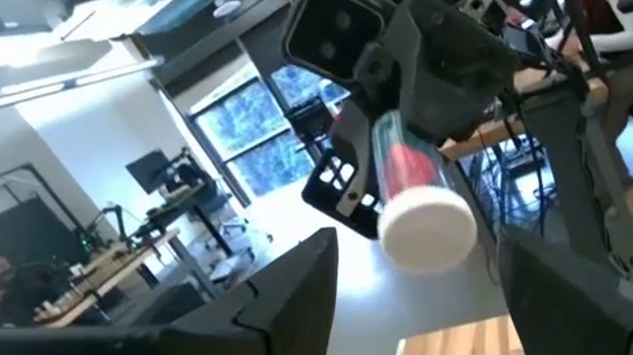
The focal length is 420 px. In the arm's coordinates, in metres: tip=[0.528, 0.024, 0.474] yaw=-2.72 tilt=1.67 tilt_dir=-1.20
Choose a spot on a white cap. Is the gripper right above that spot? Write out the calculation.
White cap: at (426, 226)
Going straight down, the gripper lands at: (417, 245)
Offset right in the image: about 0.005 m
Offset up in the image: about 0.003 m
Image right, in the arm's axes = (cos(yaw), sin(yaw)) = (cos(-2.72), sin(-2.72)) = (-0.912, -0.409)
Image up, in the arm's axes = (-sin(yaw), cos(yaw)) = (0.409, -0.912)
Move = offset right * image right + offset up * image up = 0.005 * (-0.912, -0.409) + 0.003 * (0.409, -0.912) = (-0.003, -0.005) m
Target = tip + move = (0.528, 0.024) + (-0.003, -0.005) = (0.525, 0.019) m
Length of the move = sqrt((-0.003)^2 + (-0.005)^2) = 0.006 m
Lined up (within 0.02 m)? 0.006 < 0.02, so yes
